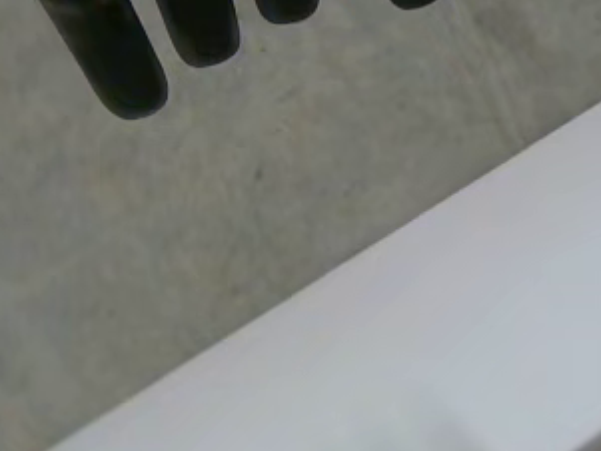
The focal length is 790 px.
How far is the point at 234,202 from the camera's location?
2.101 ft

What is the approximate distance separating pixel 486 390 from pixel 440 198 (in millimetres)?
299

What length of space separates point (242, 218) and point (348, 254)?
0.093 meters

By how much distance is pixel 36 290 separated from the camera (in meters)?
0.630

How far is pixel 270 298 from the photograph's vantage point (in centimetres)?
66.1

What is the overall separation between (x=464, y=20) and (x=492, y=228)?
189 mm

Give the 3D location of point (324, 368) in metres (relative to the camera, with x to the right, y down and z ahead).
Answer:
(0.016, 0.093, 0.510)

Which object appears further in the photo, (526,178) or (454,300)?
(526,178)

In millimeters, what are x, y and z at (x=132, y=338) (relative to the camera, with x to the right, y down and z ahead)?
(-131, 91, 649)

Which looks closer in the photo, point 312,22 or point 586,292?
point 586,292

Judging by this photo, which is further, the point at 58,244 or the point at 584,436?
the point at 58,244

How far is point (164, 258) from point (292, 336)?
127 millimetres

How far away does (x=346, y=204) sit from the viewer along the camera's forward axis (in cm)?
65.6

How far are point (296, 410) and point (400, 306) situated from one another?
0.102m

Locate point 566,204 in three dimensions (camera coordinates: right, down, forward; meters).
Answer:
(0.184, -0.015, 0.525)

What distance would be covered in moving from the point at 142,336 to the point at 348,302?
17.6 cm

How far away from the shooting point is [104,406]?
656 mm

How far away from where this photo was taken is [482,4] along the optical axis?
639mm

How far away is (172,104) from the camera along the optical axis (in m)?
0.616

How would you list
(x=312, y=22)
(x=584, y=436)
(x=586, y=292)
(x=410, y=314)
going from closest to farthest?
1. (x=584, y=436)
2. (x=586, y=292)
3. (x=410, y=314)
4. (x=312, y=22)

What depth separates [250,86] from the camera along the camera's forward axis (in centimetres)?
62.4

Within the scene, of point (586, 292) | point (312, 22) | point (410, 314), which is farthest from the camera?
point (312, 22)

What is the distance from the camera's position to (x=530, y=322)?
42.0cm
